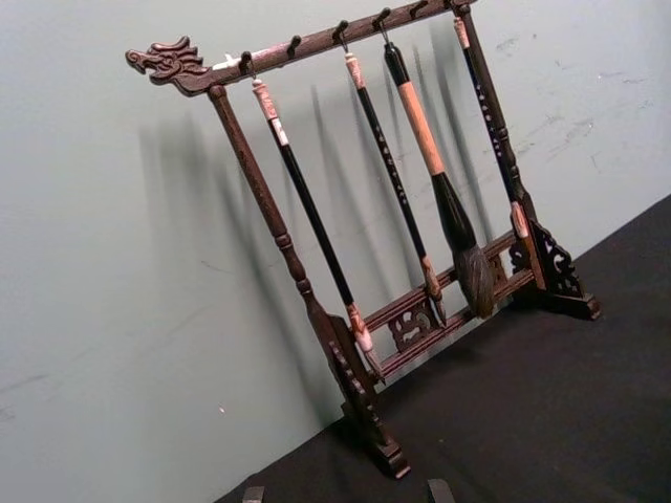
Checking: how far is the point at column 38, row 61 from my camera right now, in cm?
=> Its depth is about 39.8 cm.
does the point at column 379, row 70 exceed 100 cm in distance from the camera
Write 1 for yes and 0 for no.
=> 0
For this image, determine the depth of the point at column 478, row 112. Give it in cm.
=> Approximately 54.6 cm.
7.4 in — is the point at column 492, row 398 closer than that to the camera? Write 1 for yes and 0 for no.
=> 0
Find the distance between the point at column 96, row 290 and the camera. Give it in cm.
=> About 42.3 cm from the camera.
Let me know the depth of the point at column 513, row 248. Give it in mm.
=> Close to 501 mm.
